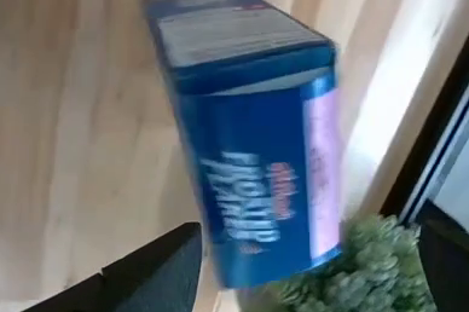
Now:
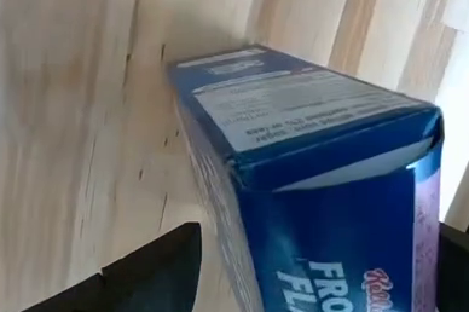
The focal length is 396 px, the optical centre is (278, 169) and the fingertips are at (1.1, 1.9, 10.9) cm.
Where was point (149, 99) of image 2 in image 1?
[129, 26]
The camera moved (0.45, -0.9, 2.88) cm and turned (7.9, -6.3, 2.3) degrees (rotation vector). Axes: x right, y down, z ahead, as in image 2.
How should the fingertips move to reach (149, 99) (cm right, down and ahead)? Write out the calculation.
Same point in image 1: (129, 26)
Lens distortion: small
Without the rotation = (129, 26) rotated by (-7.9, 6.3, -2.3) degrees = (177, 94)
Shift in x = 177 - 149 = 28 px
Pixels from centre = 177 - 278 = -101 px
Depth = (focal length × move right - pixels from centre × move ahead) / shift = (396 × 0.45 - (-101) × 2.88) / 28 = (178.2 - (-290.88)) / 28 = 469.08 / 28 = 16.8 cm
Right of the camera = (x - centre x) × depth / focal length = (149 - 278) × 16.8 / 396 = -5.5 cm
Down from the camera = (y - centre y) × depth / focal length = (99 - 169) × 16.8 / 396 = -3.0 cm
From the fingertips = (right, down, depth) - fingertips = (-5.5, -3.0, 16.8) - (1.1, 1.9, 10.9) = (-6.6, -4.9, 5.9) cm
Between the fingers? no
